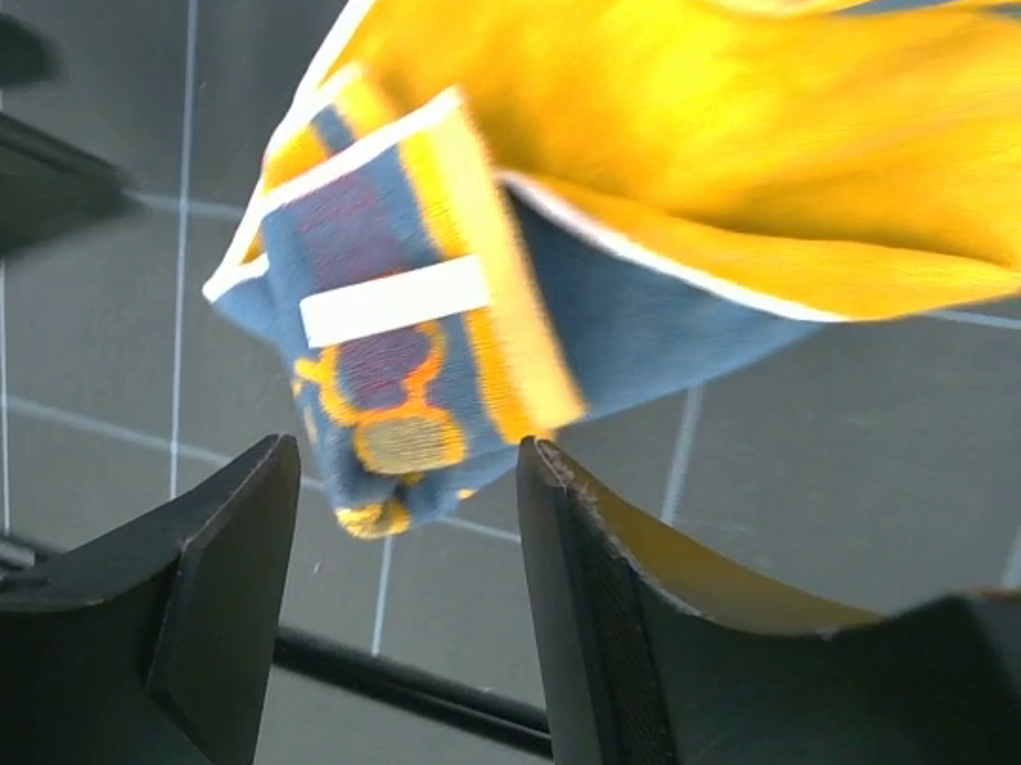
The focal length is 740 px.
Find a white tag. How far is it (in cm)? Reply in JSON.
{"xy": [425, 294], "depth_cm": 21.7}
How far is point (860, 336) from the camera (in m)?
0.233
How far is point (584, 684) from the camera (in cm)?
9.4
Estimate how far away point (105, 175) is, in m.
0.186
